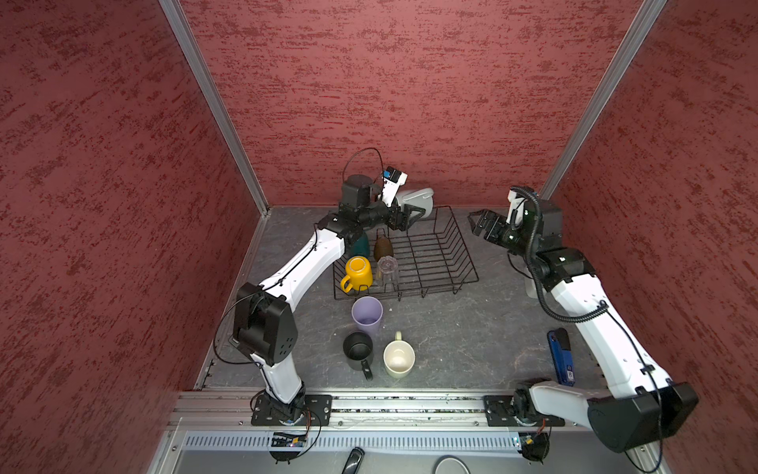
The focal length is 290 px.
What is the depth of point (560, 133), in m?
1.010
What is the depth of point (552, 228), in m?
0.537
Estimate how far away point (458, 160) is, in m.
1.086
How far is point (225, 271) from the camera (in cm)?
99.5
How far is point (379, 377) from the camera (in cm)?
81.2
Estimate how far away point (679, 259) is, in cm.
66.3
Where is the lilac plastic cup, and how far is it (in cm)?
(367, 311), 83.2 cm
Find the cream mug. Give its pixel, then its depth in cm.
(399, 356), 82.7 cm
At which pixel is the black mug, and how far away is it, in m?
(358, 347), 0.842 m
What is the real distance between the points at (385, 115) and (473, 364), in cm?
82.2
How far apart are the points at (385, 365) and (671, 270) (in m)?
0.738
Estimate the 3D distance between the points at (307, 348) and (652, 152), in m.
1.088
